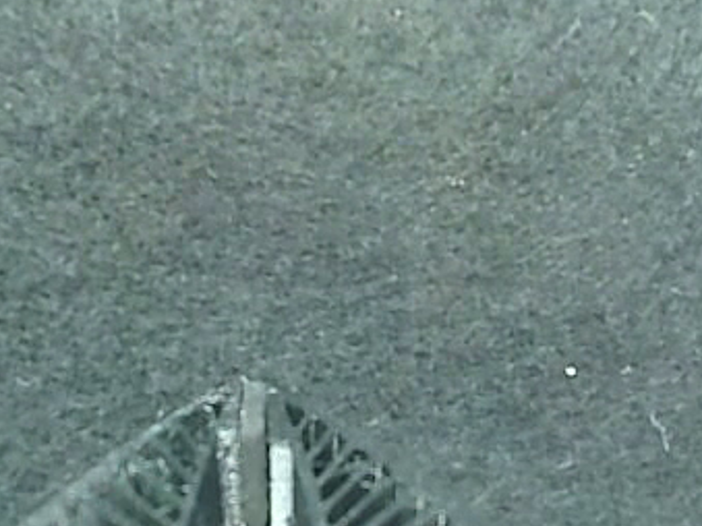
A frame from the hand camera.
Question: In this picture, how far from the camera is the spot at column 193, row 266?
(A) 120 millimetres
(B) 255 millimetres
Answer: A

Question: Depth of the spot at column 622, row 187 from the viewer?
(A) 40 millimetres
(B) 70 millimetres
(C) 123 millimetres
(D) 216 millimetres
Answer: C

Question: How far is the spot at column 193, row 266 away from the spot at column 618, row 150?
(A) 82 millimetres
(B) 57 millimetres
Answer: B

Question: Estimate the real-world distance between the spot at column 572, row 282 and the spot at column 110, row 1.
(A) 34 millimetres
(B) 70 millimetres
Answer: B

Question: Give me the range from the camera to the spot at column 572, row 282.
(A) 124 millimetres
(B) 210 millimetres
(C) 73 millimetres
Answer: A

Question: distance camera the spot at column 624, row 65
(A) 122 millimetres
(B) 85 millimetres
(C) 41 millimetres
(D) 59 millimetres
Answer: A

Question: How far away from the viewer does the spot at column 618, row 150 sit?
(A) 61 millimetres
(B) 123 millimetres
(C) 246 millimetres
Answer: B

